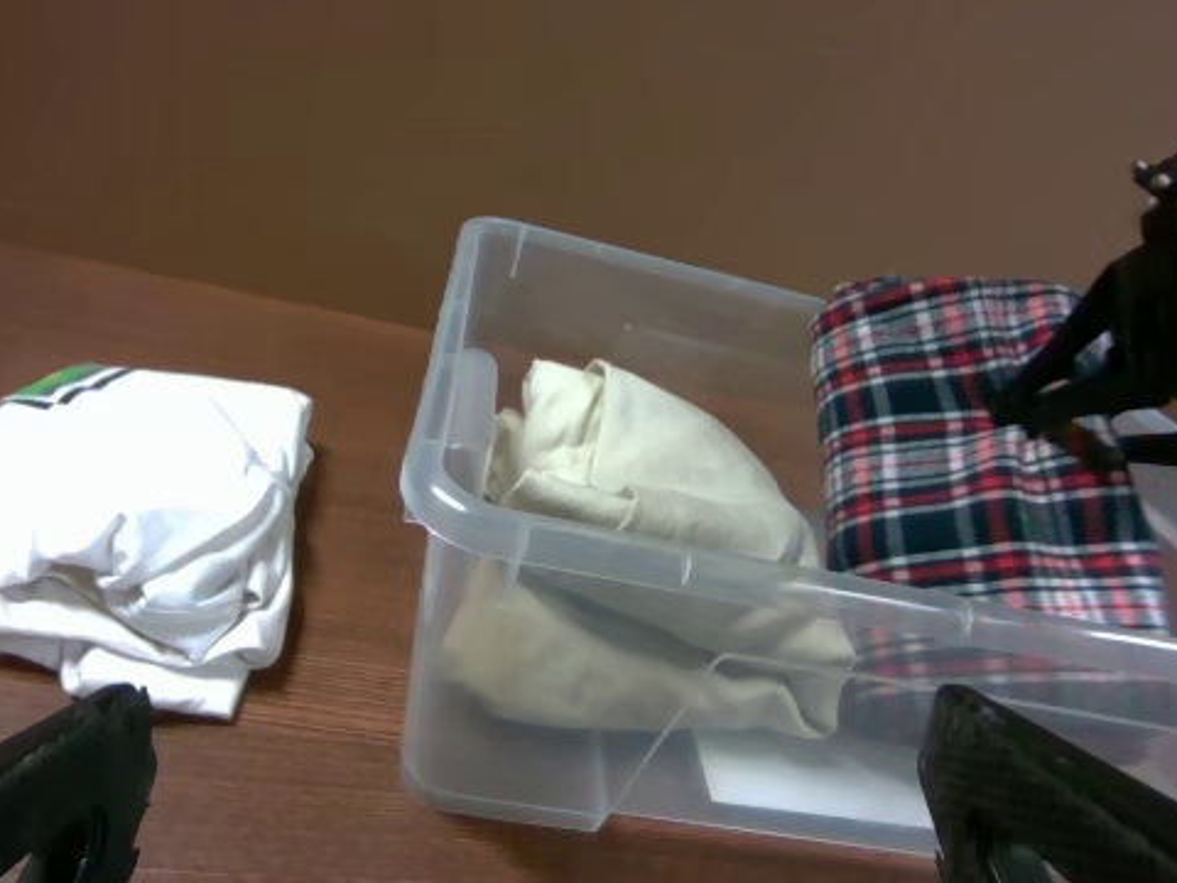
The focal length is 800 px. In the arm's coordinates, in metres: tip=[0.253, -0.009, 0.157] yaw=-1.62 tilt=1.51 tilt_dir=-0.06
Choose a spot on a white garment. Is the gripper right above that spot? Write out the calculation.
White garment: at (64, 540)
Spot straight below the gripper: below the image
Error right in the image ≈ -0.140 m
Error up in the image ≈ 0.156 m
Image right, in the arm's axes = (cos(yaw), sin(yaw)) = (cos(-1.62), sin(-1.62)) = (-0.049, -0.999)
Image up, in the arm's axes = (-sin(yaw), cos(yaw)) = (0.999, -0.049)
Move = error right × image right + error up × image up = -0.140 × (-0.049, -0.999) + 0.156 × (0.999, -0.049) = (0.163, 0.132) m
Goal = tip + move = (0.253, -0.009) + (0.163, 0.132) = (0.416, 0.123) m
Length of the move = √(0.163² + 0.132²) = 0.210 m
Lined up (within 0.02 m)? 0.210 ≥ 0.02, so no
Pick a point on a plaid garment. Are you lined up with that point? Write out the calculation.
Plaid garment: at (974, 513)
Spot straight below the gripper: below the image
Error right in the image ≈ 0.201 m
Error up in the image ≈ 0.208 m
Image right, in the arm's axes = (cos(yaw), sin(yaw)) = (cos(-1.62), sin(-1.62)) = (-0.049, -0.999)
Image up, in the arm's axes = (-sin(yaw), cos(yaw)) = (0.999, -0.049)
Move = error right × image right + error up × image up = 0.201 × (-0.049, -0.999) + 0.208 × (0.999, -0.049) = (0.198, -0.211) m
Goal = tip + move = (0.253, -0.009) + (0.198, -0.211) = (0.451, -0.220) m
Length of the move = √(0.198² + (-0.211)²) = 0.289 m
Lined up (within 0.02 m)? 0.289 ≥ 0.02, so no
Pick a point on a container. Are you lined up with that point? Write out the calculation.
Container: at (560, 298)
Spot straight below the gripper: below the image
Error right in the image ≈ 0.024 m
Error up in the image ≈ 0.351 m
Image right, in the arm's axes = (cos(yaw), sin(yaw)) = (cos(-1.62), sin(-1.62)) = (-0.049, -0.999)
Image up, in the arm's axes = (-sin(yaw), cos(yaw)) = (0.999, -0.049)
Move = error right × image right + error up × image up = 0.024 × (-0.049, -0.999) + 0.351 × (0.999, -0.049) = (0.349, -0.041) m
Goal = tip + move = (0.253, -0.009) + (0.349, -0.041) = (0.602, -0.050) m
Length of the move = √(0.349² + (-0.041)²) = 0.351 m
Lined up (within 0.02 m)? 0.351 ≥ 0.02, so no
